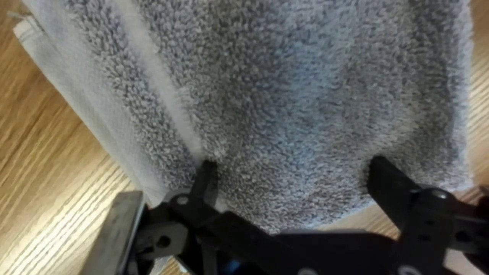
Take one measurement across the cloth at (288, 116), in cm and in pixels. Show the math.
Real size ≈ 20.1 cm
Endpoints: (79, 116), (467, 116)
Apparent size = 467 - 79 = 388 px
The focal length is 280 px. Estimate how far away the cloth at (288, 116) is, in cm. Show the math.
Distance from the camera = focal length × real size / apparent size = 280 × 20.1 / 388 = 14.5 cm
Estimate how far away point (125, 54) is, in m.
0.130
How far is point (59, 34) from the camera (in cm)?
12.5
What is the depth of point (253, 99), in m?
0.141
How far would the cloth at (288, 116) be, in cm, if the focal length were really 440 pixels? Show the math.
Distance from the camera = focal length × real size / apparent size = 440 × 20.1 / 388 = 22.8 cm
